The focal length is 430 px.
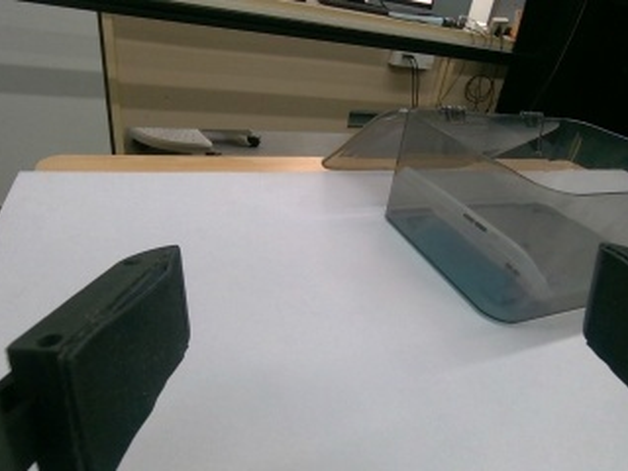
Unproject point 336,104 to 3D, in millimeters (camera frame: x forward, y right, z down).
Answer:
(1521, 83, -468)

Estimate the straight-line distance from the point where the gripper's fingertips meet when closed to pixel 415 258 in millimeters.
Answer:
231

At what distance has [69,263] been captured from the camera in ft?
0.886

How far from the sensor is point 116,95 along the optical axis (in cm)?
127.1

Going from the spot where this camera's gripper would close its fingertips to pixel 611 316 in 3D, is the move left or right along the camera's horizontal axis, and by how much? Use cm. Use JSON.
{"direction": "right", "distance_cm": 4.3}

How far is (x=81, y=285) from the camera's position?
252 millimetres

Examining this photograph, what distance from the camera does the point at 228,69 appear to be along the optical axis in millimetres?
1342

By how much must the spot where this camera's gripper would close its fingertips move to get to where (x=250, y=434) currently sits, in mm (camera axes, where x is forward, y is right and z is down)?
(73, -44, 80)

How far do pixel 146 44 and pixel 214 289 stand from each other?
3.938ft

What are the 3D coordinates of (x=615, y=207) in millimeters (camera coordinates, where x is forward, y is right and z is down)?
(247, 183, -17)

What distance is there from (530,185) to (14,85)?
53.21 inches

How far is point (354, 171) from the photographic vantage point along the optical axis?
476mm

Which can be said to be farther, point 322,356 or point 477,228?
point 477,228

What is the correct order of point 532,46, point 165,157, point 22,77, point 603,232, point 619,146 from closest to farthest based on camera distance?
1. point 603,232
2. point 619,146
3. point 165,157
4. point 22,77
5. point 532,46

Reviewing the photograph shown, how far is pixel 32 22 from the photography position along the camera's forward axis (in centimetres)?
109.7

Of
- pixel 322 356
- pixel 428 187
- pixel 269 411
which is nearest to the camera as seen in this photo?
pixel 269 411

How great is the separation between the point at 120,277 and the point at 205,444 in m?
0.130

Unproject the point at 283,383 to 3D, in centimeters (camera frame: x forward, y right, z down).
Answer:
(21.1, -1.5, 7.3)

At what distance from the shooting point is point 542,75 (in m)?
1.359

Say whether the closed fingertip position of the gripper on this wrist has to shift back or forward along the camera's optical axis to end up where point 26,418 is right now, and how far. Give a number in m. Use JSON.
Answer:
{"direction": "back", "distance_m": 0.055}

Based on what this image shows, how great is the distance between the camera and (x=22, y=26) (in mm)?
1094

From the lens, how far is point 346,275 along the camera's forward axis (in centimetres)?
29.9

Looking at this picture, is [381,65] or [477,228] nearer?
[477,228]

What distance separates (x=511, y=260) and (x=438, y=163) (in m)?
0.090

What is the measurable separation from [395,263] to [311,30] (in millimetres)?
933

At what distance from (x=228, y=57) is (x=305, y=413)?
1313 millimetres

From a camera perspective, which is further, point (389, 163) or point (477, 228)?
point (389, 163)
